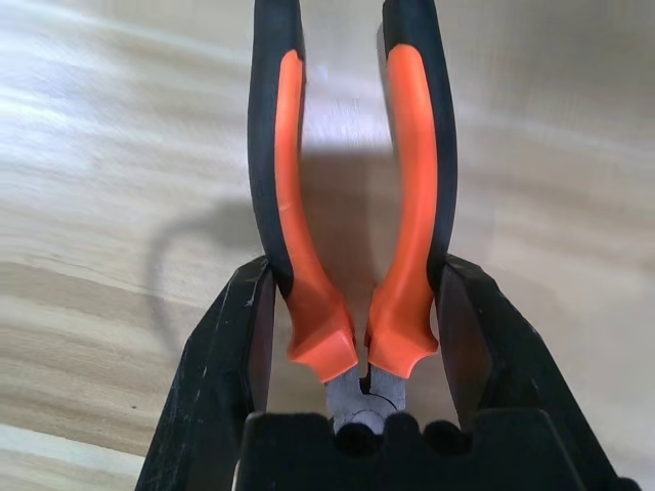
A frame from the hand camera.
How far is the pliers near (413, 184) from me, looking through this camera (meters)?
Approx. 0.108 meters.

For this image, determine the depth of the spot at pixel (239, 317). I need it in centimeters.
Approx. 9.2 centimeters.

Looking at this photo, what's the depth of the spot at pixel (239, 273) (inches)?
Approx. 4.3 inches.

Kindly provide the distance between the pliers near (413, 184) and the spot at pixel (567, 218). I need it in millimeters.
Approx. 50 millimeters.

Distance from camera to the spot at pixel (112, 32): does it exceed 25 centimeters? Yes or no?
No.

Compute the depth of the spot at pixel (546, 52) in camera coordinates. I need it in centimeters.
Approx. 11.5 centimeters.

